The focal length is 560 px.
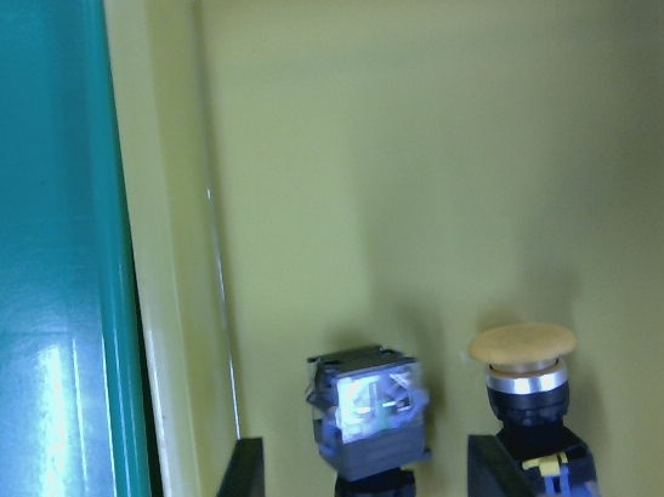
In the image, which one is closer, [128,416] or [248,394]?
[128,416]

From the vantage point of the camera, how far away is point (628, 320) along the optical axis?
0.23m

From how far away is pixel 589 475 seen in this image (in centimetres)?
19.8

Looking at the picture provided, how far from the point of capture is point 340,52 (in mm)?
222

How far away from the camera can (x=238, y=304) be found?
0.23 metres

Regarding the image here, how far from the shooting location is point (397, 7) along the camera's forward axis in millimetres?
222

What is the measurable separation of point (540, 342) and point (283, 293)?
0.10m

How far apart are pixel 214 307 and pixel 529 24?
0.17 meters

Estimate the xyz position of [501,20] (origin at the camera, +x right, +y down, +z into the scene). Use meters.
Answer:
(0.067, -0.090, 0.223)

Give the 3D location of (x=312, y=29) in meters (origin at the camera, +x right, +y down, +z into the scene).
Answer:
(-0.008, -0.086, 0.221)

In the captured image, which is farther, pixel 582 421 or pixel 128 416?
pixel 582 421

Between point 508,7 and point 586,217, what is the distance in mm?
89

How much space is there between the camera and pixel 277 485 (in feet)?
0.76

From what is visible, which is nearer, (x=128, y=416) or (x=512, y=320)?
(x=128, y=416)

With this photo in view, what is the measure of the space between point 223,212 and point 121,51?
0.07 meters

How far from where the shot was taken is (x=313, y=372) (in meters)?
0.20

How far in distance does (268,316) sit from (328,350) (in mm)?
28

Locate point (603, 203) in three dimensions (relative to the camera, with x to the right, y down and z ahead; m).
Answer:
(0.109, -0.018, 0.227)

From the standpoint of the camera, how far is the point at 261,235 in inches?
8.85

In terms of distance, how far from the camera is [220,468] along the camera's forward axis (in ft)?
0.70

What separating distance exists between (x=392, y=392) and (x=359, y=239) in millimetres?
65
